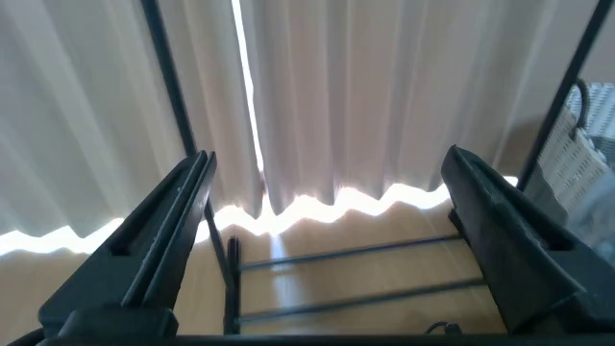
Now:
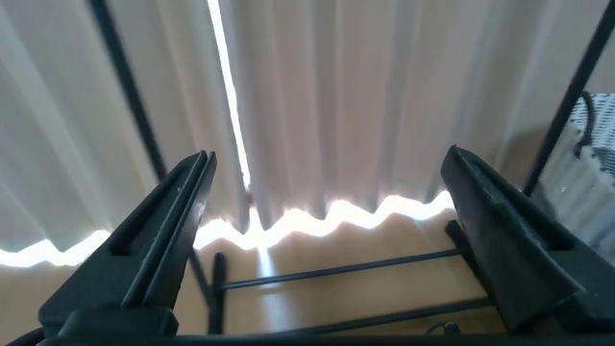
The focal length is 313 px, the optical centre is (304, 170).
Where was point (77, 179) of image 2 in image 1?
[98, 166]
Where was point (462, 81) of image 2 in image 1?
[465, 73]
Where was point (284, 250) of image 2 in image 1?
[295, 235]
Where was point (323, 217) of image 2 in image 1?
[331, 203]
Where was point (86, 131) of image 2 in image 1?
[110, 119]
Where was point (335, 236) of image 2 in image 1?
[343, 223]
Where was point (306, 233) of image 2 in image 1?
[315, 219]
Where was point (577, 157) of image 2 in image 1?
[572, 139]
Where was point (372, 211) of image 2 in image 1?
[378, 198]
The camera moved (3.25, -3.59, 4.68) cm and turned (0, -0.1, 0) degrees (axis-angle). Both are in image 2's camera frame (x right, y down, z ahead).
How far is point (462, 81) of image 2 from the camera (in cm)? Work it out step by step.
Match in image 1: (465, 73)
Lens distortion: small
Corrected for the turn = (465, 73) rotated by (0, 0.1, 0) degrees = (466, 73)
Shift in y = 73 - 81 = -8 px, too small to triangulate
Depth: about 77.9 cm
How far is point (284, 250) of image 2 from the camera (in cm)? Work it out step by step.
Match in image 1: (295, 235)
Lens distortion: small
Corrected for the turn = (295, 235) rotated by (0, 0.1, 0) degrees = (296, 235)
Shift in y = 235 - 250 = -15 px
Pixels from centre = 235 - 170 = 65 px
Depth = (focal length * move down - pixels from centre * move ahead) / shift = (313 * (-3.59) - 65 * 4.68) / (-15) = (-1123.67 - 304.2) / (-15) = -1427.87 / (-15) = 95.2 cm
